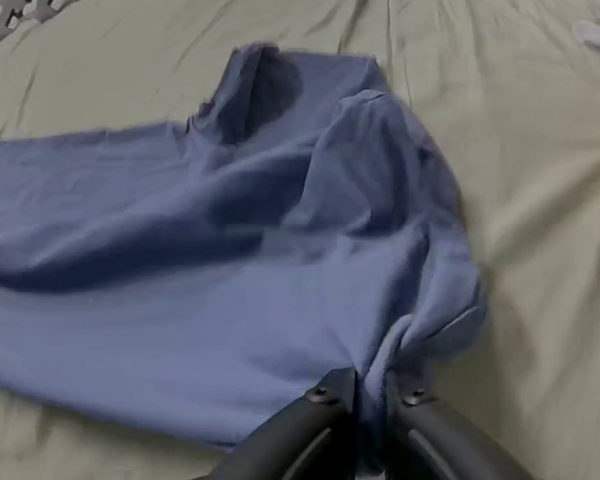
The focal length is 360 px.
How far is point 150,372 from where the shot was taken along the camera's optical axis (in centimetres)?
20.0

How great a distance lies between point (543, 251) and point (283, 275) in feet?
0.585

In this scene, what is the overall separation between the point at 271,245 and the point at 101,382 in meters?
0.140

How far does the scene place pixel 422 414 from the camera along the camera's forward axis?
2.96 inches

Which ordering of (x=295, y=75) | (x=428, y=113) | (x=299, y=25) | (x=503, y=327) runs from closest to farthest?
(x=503, y=327), (x=428, y=113), (x=295, y=75), (x=299, y=25)

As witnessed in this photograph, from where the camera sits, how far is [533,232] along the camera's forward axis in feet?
0.729

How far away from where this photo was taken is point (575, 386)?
163 mm

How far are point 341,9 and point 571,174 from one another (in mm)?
364

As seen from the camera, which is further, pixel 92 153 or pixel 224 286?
pixel 92 153

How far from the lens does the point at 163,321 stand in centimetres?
22.2

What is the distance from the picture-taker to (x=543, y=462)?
5.78 inches

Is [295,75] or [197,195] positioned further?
[295,75]

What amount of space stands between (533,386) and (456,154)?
0.609 feet

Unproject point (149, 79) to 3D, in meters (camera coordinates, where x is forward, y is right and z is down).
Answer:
(0.392, -0.188, -0.187)

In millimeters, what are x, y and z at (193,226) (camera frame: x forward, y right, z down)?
(239, -71, -8)

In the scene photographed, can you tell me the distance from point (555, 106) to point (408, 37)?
18.7 centimetres

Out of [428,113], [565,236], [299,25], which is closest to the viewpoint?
[565,236]

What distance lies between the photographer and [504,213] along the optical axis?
234 mm

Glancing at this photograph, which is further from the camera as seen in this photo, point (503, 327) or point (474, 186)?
point (474, 186)

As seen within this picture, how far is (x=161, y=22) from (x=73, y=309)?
0.466m

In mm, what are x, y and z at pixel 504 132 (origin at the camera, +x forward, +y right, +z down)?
(275, 176, -95)

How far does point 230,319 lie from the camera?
213 mm

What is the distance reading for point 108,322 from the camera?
227 millimetres
